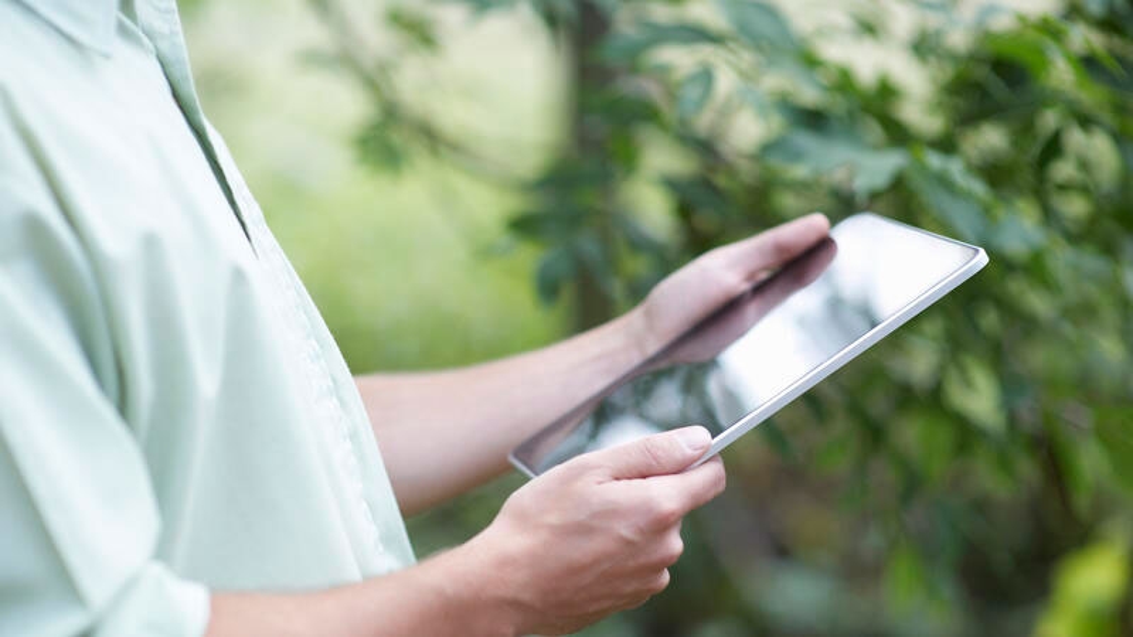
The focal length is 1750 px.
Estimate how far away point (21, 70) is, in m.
0.603
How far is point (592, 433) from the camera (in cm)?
82.3
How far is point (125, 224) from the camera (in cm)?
61.1
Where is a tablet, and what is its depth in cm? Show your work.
Pixel: (766, 340)
Edge pixels: (524, 472), (975, 247)
Size in pixels = sqrt((975 - 524)^2 + (472 - 247)^2) = 504 px
Real size ≈ 23.5 cm
Depth = focal length * real size / size in pixels = 1750 * 23.5 / 504 = 81.6 cm
